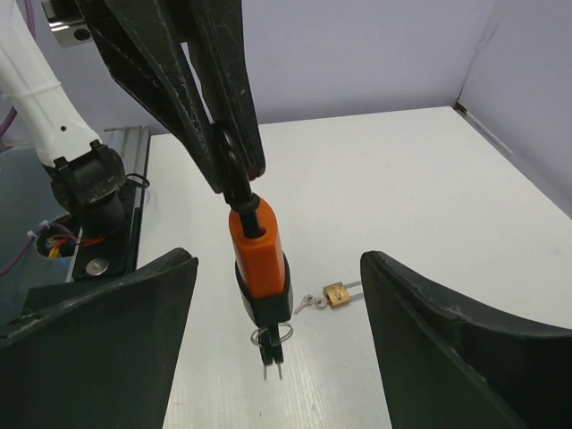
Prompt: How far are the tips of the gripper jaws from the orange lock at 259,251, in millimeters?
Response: Approx. 17 millimeters.

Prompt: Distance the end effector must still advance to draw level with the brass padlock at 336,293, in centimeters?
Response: Approx. 13.4 centimeters.

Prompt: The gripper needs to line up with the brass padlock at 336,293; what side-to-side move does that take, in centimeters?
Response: Right 7.1 centimeters.

